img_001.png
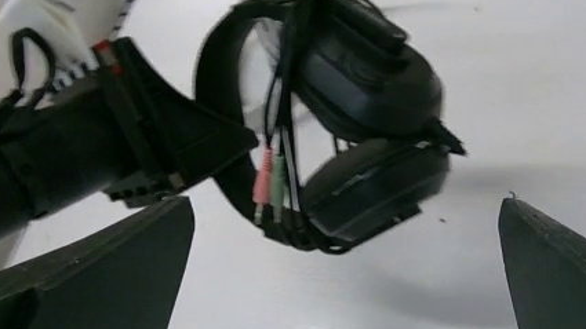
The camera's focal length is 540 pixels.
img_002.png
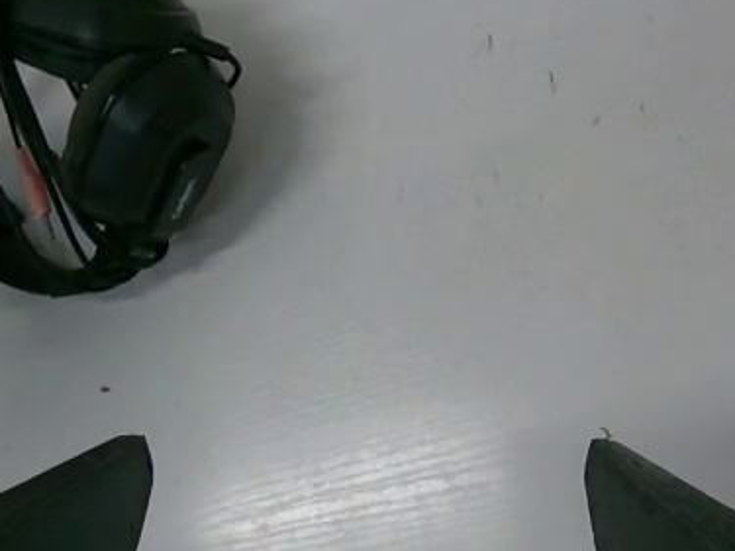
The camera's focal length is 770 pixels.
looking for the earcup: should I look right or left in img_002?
Left
